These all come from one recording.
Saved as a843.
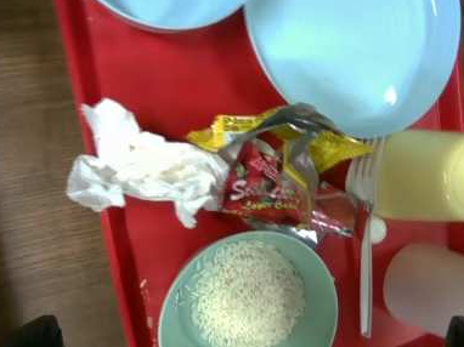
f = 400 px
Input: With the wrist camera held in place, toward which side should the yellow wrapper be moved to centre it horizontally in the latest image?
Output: left
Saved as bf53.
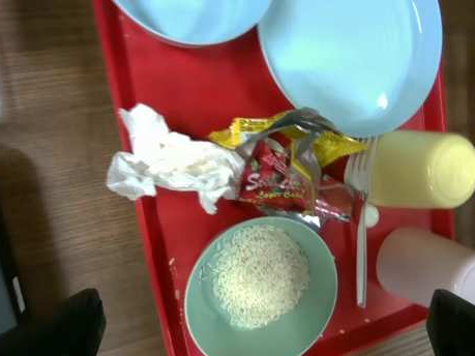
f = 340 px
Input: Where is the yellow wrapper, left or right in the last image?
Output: right
